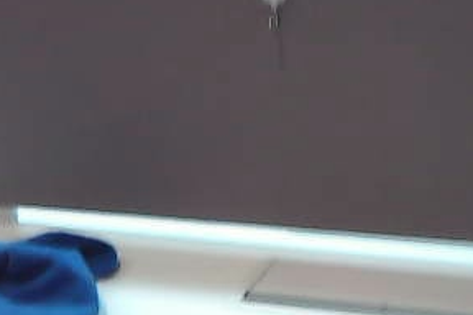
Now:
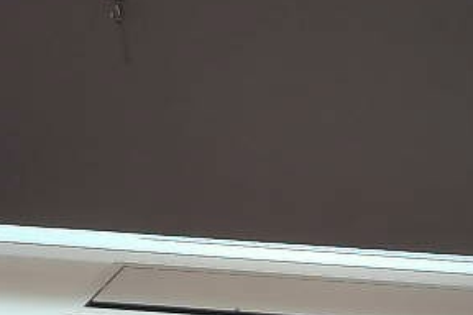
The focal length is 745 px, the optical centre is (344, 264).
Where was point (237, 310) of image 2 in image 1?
[389, 308]
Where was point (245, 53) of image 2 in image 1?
[397, 52]
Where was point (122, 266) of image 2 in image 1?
[273, 262]
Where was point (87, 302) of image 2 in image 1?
[243, 296]
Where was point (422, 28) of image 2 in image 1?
out of view
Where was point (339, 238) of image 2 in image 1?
out of view
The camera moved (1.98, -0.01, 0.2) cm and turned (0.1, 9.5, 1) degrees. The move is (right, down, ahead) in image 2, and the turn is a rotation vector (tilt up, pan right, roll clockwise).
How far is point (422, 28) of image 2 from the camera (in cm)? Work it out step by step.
In image 1: out of view, so can't triangulate
Depth ≈ 63.0 cm
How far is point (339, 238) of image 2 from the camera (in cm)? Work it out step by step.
In image 1: out of view, so can't triangulate
Depth ≈ 70.7 cm
